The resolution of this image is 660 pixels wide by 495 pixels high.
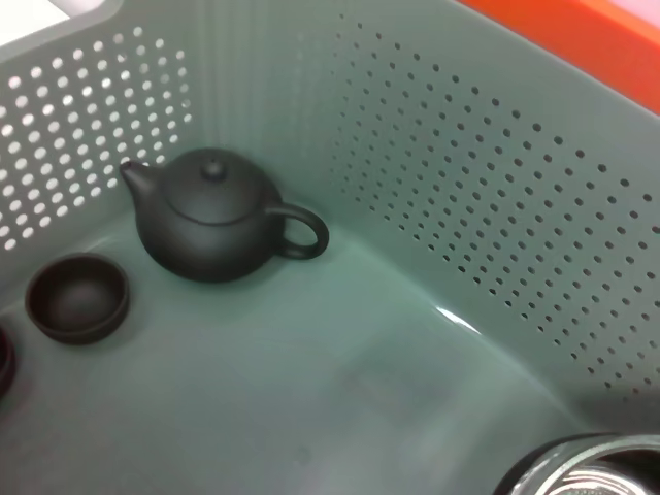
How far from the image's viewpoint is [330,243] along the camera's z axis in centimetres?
38.0

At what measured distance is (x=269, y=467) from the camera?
0.986 ft

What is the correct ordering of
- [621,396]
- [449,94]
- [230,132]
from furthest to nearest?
1. [230,132]
2. [621,396]
3. [449,94]

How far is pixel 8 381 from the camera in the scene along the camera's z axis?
0.987 ft

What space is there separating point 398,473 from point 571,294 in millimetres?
121

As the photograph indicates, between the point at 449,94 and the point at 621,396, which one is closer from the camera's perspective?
the point at 449,94

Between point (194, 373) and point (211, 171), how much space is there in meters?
0.106

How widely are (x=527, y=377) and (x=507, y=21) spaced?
193mm

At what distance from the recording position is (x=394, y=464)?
310 millimetres

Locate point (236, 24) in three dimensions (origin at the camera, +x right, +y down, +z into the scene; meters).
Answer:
(-0.050, -0.113, 0.317)

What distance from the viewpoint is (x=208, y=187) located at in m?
0.330

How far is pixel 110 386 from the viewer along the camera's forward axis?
1.025ft

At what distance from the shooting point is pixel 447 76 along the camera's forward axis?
0.273 meters

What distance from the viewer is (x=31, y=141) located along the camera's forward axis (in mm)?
292

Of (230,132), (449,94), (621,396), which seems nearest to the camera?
(449,94)

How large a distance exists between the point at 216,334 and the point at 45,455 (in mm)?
96

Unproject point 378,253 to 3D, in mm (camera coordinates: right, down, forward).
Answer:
(26, 2, 375)

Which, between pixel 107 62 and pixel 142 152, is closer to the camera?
pixel 107 62

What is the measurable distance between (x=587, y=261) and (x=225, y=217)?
17.8 cm

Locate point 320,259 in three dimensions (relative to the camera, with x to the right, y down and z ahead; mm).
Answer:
(-10, 6, 373)

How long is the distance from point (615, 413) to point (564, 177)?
0.458 feet

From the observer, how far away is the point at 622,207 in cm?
25.8

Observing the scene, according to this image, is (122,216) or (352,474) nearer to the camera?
(352,474)
